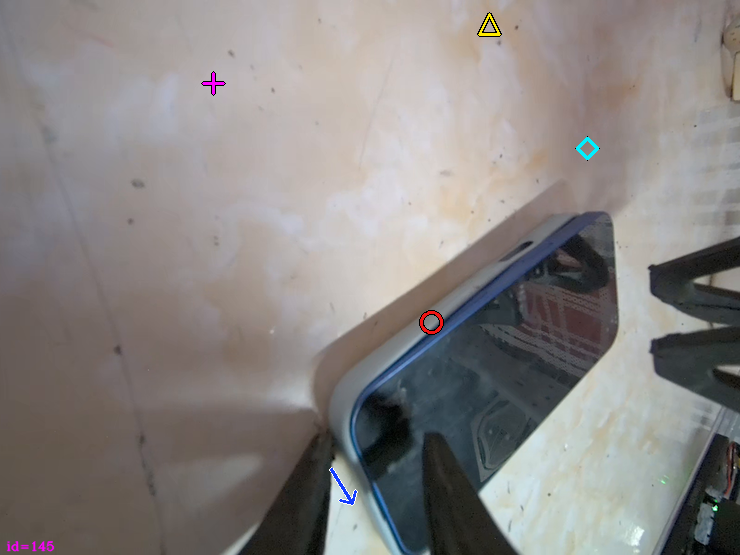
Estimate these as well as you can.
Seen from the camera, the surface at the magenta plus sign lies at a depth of 74 millimeters.
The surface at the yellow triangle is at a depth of 117 millimeters.
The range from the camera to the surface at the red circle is 104 millimeters.
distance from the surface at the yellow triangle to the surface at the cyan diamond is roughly 86 millimeters
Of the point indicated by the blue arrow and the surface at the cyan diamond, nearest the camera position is the point indicated by the blue arrow.
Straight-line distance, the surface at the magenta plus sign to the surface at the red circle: 86 millimeters.
